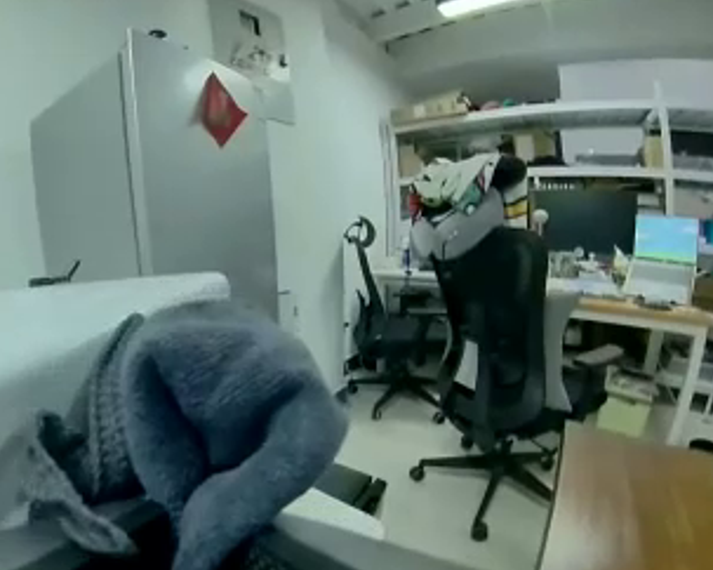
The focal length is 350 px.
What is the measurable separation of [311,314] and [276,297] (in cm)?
74.7

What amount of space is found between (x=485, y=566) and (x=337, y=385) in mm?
1277

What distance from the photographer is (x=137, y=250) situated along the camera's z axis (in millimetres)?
642

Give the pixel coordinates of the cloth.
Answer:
(203, 413)

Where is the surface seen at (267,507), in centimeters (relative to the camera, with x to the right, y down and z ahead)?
(-1.9, 5.7, 7.9)

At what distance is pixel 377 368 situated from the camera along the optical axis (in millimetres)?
2724

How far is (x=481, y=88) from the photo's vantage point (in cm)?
362.1

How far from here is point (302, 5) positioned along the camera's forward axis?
5.844ft

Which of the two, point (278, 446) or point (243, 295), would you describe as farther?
point (243, 295)

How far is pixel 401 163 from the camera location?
3.070 metres

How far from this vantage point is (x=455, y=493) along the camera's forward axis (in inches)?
57.42

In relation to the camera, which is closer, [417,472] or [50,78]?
[50,78]

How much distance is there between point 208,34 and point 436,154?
2.349 m

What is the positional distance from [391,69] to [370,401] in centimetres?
296.4

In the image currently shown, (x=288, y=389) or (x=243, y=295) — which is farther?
(x=243, y=295)

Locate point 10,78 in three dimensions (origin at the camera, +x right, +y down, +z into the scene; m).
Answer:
(-1.031, -0.759, 0.722)

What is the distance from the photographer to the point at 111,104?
0.609 m

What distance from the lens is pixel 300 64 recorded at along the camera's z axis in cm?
173.7
